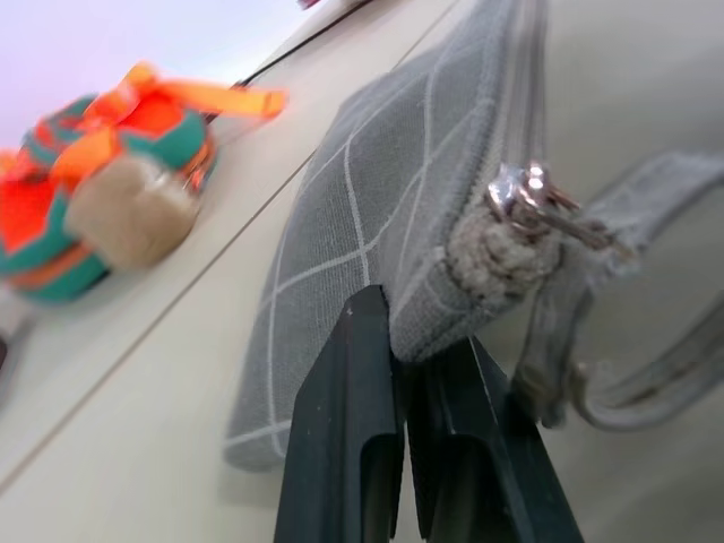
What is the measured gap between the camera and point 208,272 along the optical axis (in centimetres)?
25.5

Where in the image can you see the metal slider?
(517, 191)

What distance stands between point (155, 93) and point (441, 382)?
44.0 centimetres

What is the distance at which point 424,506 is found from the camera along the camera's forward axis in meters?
0.065

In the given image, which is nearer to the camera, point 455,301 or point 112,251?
point 455,301

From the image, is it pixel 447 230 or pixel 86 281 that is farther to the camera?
pixel 86 281

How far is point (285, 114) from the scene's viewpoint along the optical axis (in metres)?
0.388

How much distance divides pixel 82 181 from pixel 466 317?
0.969 feet

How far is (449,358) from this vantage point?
0.216ft

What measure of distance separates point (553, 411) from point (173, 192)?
0.284 meters

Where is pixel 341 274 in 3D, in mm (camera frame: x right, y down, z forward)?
(-5, 0, 118)

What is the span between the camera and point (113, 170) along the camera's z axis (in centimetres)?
27.7

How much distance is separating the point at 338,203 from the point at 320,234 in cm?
1.1

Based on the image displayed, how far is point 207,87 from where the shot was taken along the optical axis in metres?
0.389

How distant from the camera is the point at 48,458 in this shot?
20.4cm

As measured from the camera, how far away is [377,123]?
0.133 meters

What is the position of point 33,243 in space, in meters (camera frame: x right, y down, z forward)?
(-0.236, -0.022, 0.316)

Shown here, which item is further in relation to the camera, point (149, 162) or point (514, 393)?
point (149, 162)
